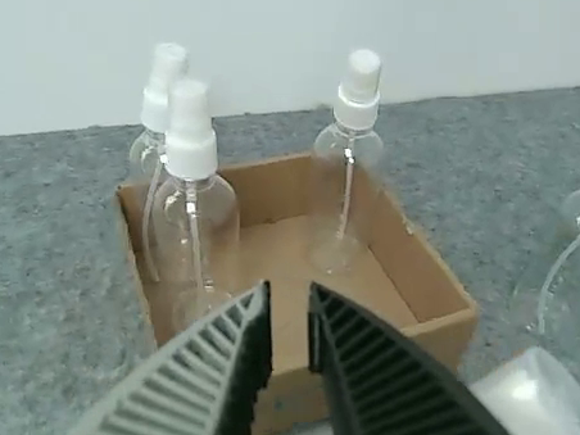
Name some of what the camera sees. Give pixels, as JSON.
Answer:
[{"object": "box", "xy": [425, 272]}]

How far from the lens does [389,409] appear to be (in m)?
0.093

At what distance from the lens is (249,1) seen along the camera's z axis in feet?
1.826

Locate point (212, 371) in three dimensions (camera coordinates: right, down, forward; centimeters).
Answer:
(-1.3, 2.5, 9.8)

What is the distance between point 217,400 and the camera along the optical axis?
0.091m

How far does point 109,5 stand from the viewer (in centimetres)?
53.7

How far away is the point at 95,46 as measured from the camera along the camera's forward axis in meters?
0.559

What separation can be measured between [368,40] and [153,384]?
0.582 metres

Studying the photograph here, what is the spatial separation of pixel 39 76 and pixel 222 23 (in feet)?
0.587

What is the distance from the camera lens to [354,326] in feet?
0.380

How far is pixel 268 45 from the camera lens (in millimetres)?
588

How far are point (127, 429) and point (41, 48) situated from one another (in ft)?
1.755

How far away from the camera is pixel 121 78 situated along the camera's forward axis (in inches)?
23.16

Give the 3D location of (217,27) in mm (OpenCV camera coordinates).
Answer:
(-71, -187, 574)
